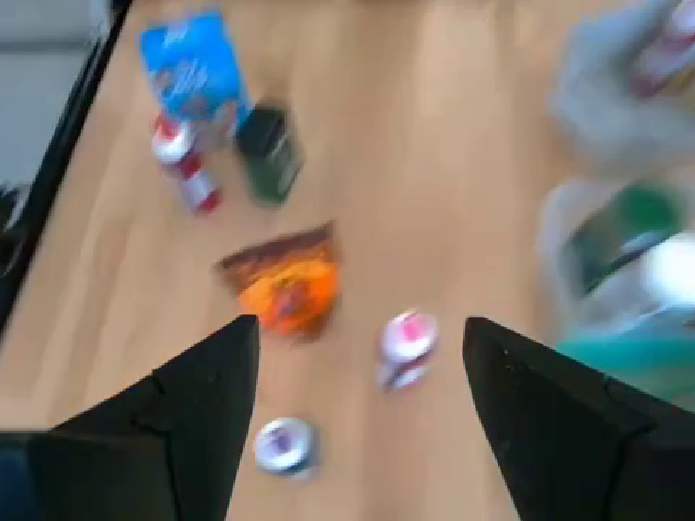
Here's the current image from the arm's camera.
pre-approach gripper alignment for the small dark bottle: left by 2.2 inches, up by 0.1 inches
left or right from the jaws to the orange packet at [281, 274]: left
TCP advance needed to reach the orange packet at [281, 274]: 8.1 inches
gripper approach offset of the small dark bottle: 12.1 inches
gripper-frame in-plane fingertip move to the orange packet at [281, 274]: left by 1.5 inches, down by 2.7 inches
